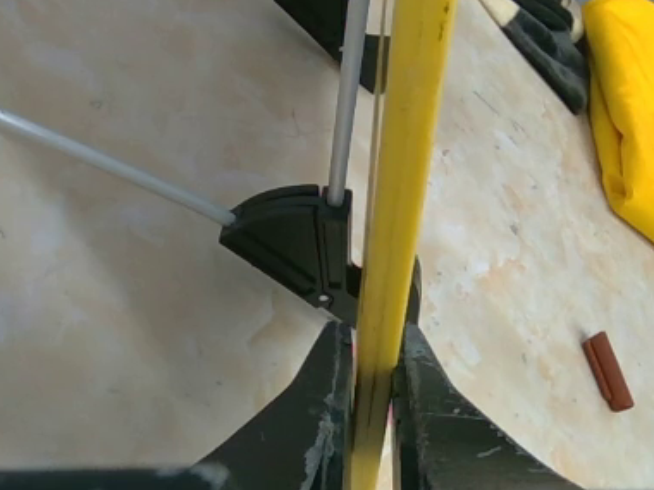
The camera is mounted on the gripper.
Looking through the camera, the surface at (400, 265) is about 10.1cm away.
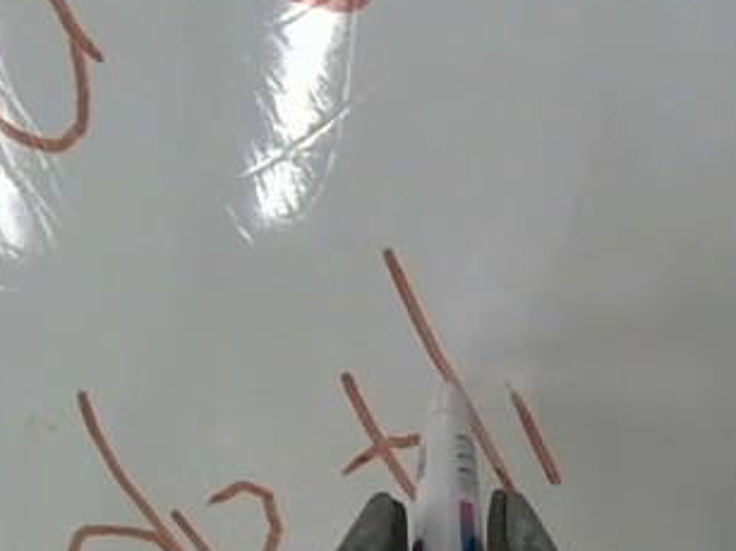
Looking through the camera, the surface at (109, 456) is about 25.4cm away.
